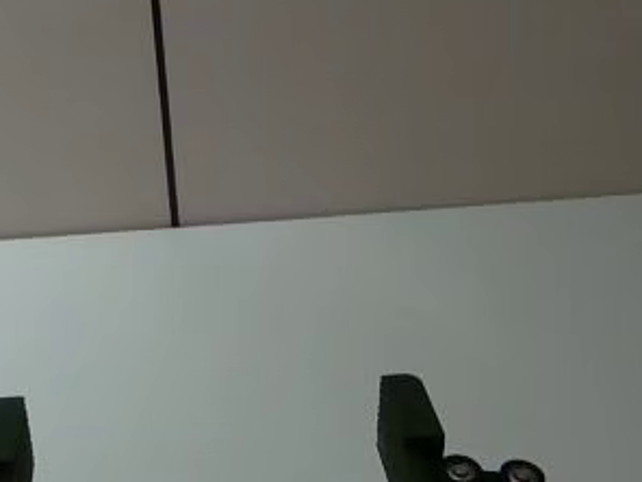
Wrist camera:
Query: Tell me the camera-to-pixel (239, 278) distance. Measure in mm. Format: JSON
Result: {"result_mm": 440}
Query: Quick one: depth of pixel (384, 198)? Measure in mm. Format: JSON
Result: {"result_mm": 483}
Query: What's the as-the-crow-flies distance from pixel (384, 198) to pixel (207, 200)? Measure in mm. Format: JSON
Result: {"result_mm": 98}
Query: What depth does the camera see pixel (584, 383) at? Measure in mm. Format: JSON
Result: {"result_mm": 407}
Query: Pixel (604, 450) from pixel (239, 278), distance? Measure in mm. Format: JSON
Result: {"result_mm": 180}
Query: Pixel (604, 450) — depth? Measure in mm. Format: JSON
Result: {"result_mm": 383}
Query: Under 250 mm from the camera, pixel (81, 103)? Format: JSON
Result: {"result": false}
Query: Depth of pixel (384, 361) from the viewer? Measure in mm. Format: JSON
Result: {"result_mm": 407}
